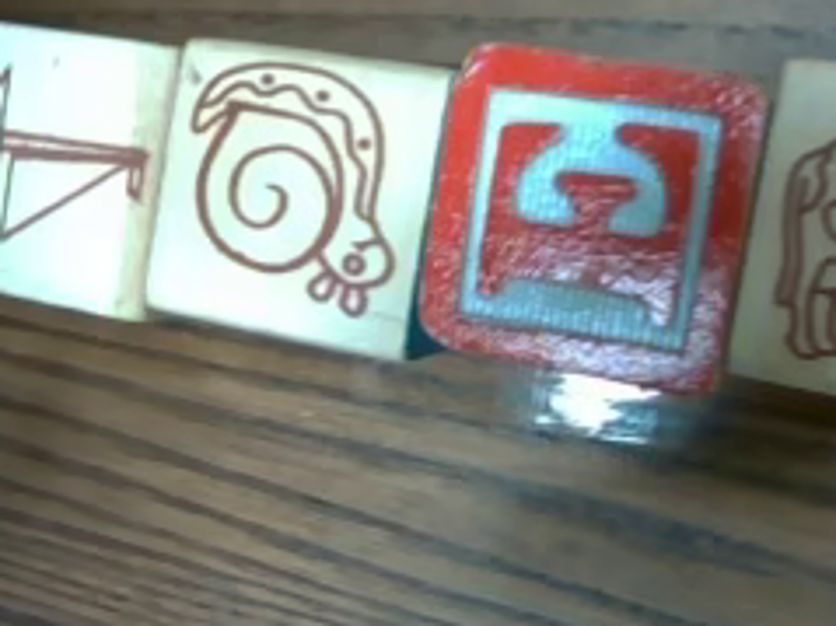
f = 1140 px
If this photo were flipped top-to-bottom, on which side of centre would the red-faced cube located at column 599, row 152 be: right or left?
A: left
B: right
B
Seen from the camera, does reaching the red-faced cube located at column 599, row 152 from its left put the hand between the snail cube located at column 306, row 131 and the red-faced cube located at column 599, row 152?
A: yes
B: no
A
